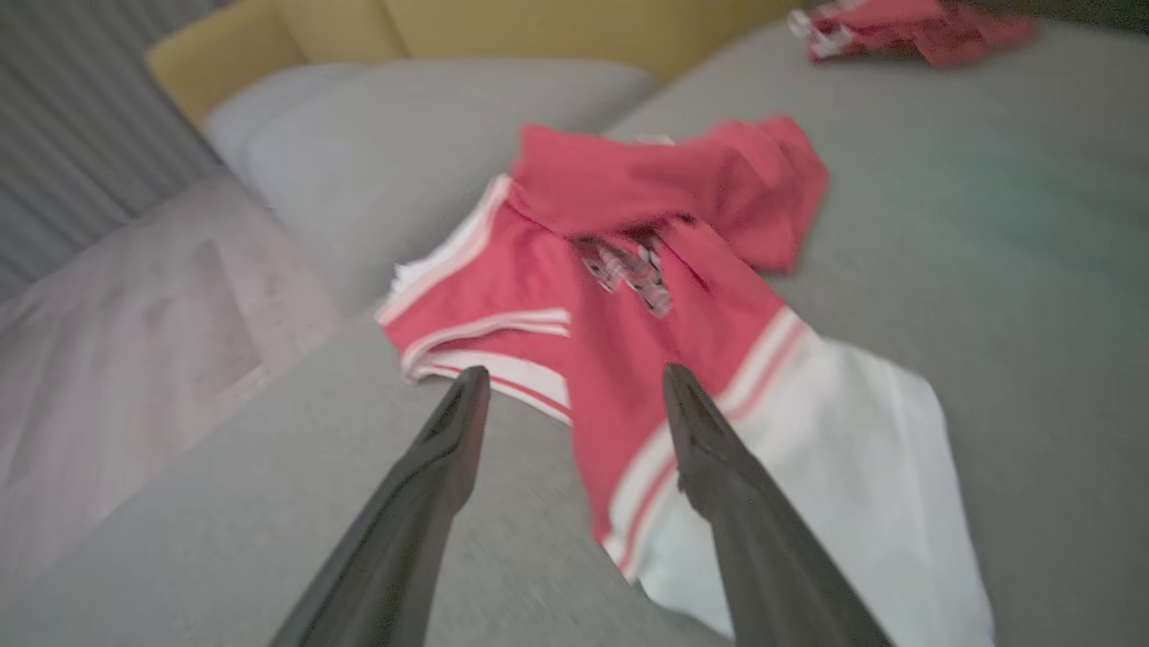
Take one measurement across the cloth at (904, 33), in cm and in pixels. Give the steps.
True span ≈ 19.2 cm
Edges: (793, 33), (1033, 33)
Span in the image = 1033 - 793 = 240 px
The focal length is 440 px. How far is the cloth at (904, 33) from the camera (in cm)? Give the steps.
Depth = focal length * true span / span in the image = 440 * 19.2 / 240 = 35.2 cm
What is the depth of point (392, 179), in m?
0.583
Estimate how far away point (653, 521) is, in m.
0.156
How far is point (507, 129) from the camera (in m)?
0.595
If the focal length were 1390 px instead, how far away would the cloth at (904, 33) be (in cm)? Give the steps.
Depth = focal length * true span / span in the image = 1390 * 19.2 / 240 = 111.2 cm
